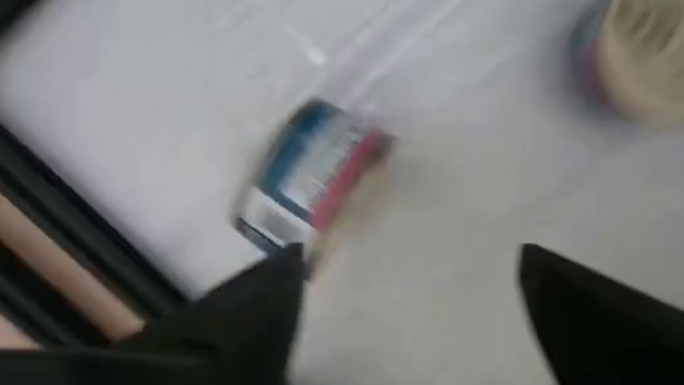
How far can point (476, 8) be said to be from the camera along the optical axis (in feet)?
0.804

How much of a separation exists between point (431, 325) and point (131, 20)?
0.845 feet

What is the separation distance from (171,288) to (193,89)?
0.121m

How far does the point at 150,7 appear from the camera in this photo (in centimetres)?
24.8

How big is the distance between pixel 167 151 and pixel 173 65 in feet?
0.164

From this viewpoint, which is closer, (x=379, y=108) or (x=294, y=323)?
(x=294, y=323)

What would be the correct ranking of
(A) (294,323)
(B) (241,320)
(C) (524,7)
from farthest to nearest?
1. (C) (524,7)
2. (A) (294,323)
3. (B) (241,320)

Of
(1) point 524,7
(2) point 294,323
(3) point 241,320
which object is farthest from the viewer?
(1) point 524,7

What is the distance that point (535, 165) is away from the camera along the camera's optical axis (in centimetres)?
25.6

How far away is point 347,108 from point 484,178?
0.095 metres

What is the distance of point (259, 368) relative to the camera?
0.077m

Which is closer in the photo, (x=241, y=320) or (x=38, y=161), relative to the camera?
(x=241, y=320)

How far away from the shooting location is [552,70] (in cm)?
24.8

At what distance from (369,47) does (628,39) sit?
0.454 ft

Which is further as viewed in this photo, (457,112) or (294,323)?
(457,112)

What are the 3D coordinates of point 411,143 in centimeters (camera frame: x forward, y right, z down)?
(25.5, 4.3, -3.0)

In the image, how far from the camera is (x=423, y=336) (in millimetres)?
270

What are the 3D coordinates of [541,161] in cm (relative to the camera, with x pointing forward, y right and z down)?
(25.5, 12.6, -1.9)

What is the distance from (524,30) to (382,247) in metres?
0.158

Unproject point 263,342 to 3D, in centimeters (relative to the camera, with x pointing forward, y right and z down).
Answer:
(7.8, -1.4, 2.8)

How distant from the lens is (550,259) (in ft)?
0.296

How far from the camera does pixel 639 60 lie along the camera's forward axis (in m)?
0.206

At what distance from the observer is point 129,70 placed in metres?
0.253
